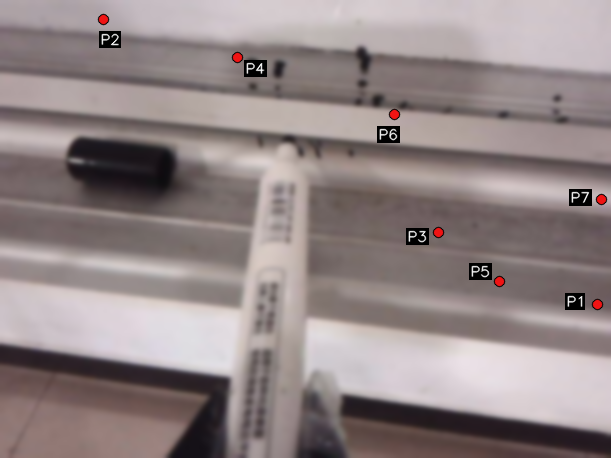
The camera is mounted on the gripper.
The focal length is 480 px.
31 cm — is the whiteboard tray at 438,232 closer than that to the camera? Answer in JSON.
{"value": true}
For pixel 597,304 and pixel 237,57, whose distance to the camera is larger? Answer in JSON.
{"value": "pixel 237,57"}
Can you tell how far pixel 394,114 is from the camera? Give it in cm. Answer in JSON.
{"value_cm": 17.0}
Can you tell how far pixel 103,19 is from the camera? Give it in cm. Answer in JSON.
{"value_cm": 16.7}
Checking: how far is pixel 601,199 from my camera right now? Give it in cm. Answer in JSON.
{"value_cm": 16.8}
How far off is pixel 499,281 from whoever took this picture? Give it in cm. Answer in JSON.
{"value_cm": 14.7}
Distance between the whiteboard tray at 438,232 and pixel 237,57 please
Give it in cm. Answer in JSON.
{"value_cm": 9.1}
